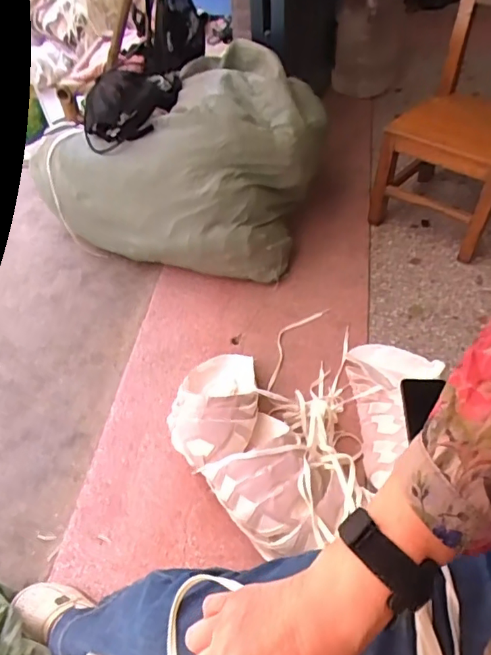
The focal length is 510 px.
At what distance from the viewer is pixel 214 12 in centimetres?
228.2

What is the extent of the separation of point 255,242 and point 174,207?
190 millimetres

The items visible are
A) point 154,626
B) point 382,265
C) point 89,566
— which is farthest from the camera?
point 382,265

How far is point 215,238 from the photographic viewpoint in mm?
1107

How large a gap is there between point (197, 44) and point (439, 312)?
957 mm

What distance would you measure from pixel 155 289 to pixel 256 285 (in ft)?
0.800

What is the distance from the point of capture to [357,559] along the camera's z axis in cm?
29.5

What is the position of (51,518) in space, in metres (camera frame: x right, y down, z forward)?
(-0.349, 0.342, 0.910)

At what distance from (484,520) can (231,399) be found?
1.929ft

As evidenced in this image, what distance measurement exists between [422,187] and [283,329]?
2.344 ft

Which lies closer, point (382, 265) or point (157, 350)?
point (157, 350)

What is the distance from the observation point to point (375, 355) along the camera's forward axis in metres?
1.024

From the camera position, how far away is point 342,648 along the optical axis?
0.288 metres

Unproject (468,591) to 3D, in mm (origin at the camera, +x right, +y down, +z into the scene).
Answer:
(164, 194, 373)

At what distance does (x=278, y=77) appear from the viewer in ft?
3.628

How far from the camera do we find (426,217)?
1362mm

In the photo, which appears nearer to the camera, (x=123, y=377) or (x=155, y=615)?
(x=155, y=615)

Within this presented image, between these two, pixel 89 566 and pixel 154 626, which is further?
pixel 89 566

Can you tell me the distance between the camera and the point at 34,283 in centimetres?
127.4

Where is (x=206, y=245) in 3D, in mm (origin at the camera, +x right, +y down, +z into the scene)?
(-85, -180, 1114)

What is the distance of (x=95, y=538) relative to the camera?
867mm

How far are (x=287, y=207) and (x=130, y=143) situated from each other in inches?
14.99

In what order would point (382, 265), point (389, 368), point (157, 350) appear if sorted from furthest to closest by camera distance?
point (382, 265)
point (157, 350)
point (389, 368)
